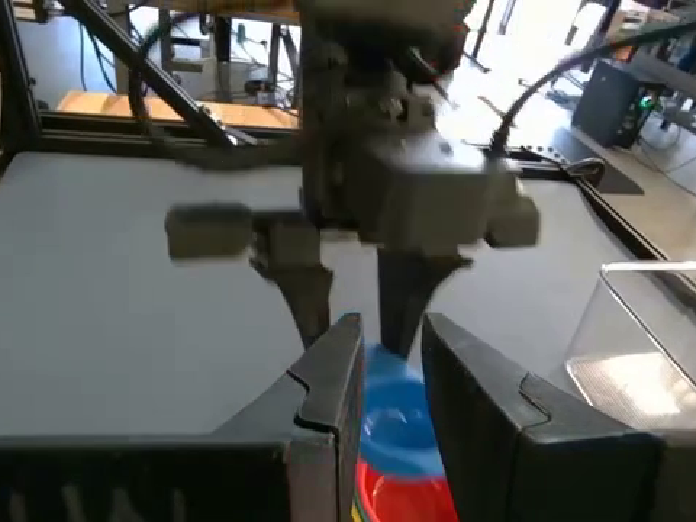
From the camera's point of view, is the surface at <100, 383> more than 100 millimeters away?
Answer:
yes
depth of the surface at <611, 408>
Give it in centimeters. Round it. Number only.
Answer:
38
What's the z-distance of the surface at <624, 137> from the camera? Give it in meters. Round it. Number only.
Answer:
3.68
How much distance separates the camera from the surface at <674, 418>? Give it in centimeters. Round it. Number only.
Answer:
37
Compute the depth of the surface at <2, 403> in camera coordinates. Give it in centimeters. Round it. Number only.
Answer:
31
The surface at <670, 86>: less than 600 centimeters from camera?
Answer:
yes
